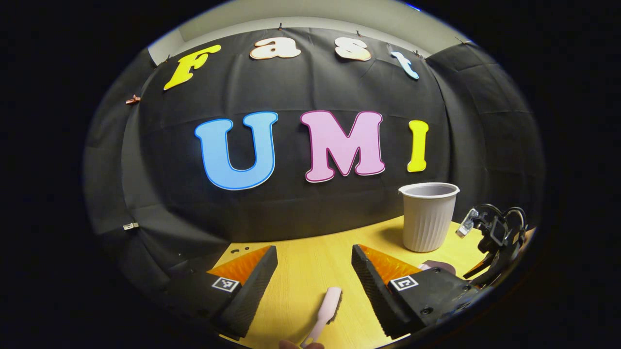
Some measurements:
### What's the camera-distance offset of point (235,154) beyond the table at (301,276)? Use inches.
4.0 inches

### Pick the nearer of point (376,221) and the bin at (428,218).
The bin at (428,218)

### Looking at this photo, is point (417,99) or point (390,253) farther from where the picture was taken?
Point (417,99)

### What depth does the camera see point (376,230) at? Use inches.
25.9 inches

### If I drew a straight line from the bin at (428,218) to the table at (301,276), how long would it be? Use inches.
18.2 inches

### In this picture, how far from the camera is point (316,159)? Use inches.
22.5 inches

